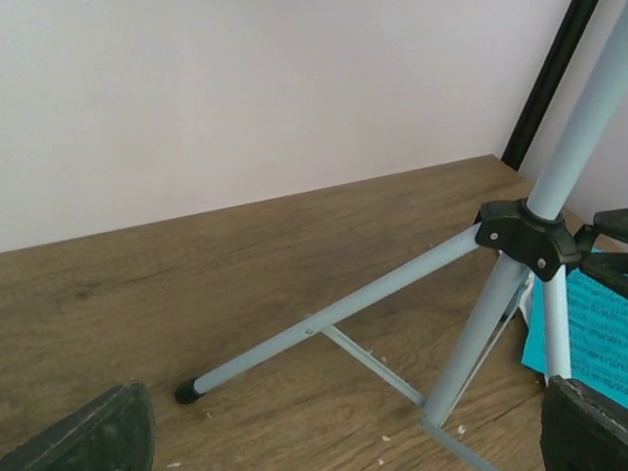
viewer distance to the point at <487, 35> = 72.8 cm
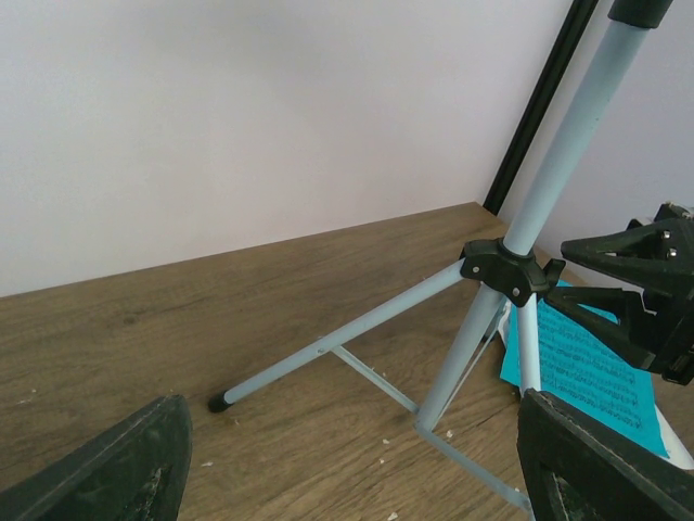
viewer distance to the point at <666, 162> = 68.6 cm
